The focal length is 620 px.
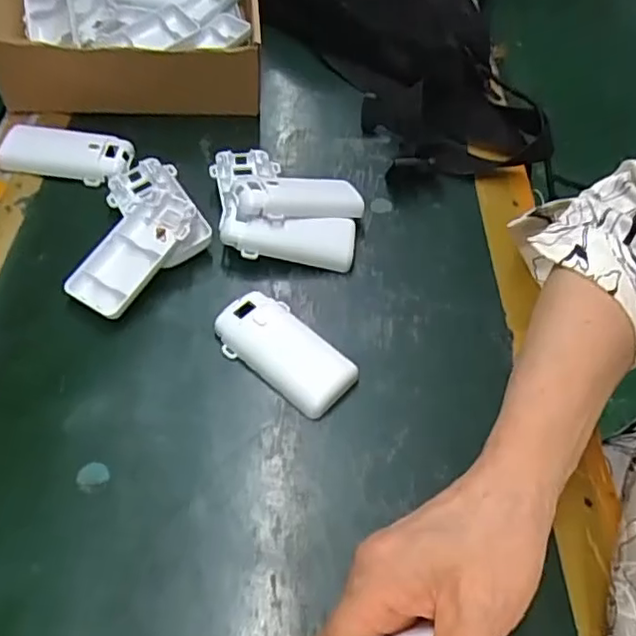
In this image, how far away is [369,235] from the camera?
1.521 feet

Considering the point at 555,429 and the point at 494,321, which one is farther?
the point at 494,321

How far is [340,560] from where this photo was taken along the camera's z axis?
12.82 inches

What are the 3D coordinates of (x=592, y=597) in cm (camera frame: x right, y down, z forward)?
(14.3, 14.5, 31.9)

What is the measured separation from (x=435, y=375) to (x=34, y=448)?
239mm

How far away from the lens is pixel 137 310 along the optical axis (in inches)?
16.39

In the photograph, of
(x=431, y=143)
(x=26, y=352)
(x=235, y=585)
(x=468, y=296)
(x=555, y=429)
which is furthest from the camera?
(x=431, y=143)

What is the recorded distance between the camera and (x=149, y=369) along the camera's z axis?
39.1 cm

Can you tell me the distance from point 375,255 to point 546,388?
202 millimetres

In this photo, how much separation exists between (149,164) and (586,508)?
1.248ft

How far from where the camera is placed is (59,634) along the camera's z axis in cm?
30.4

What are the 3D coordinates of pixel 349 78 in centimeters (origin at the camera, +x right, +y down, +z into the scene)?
(3.0, -22.9, 58.1)

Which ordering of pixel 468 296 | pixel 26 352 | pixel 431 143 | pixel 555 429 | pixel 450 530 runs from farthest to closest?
pixel 431 143
pixel 468 296
pixel 26 352
pixel 555 429
pixel 450 530

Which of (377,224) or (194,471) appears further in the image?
(377,224)

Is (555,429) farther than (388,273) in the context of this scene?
No

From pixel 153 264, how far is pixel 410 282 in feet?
0.58

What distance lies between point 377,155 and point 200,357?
24.1cm

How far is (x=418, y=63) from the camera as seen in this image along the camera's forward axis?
548 millimetres

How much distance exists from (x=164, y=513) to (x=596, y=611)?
23.0cm

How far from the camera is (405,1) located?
0.56 meters

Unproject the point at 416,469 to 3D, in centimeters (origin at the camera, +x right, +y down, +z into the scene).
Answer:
(5.7, 8.7, 35.7)

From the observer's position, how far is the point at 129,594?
31.5 cm

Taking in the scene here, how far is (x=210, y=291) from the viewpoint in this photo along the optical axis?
0.43 metres
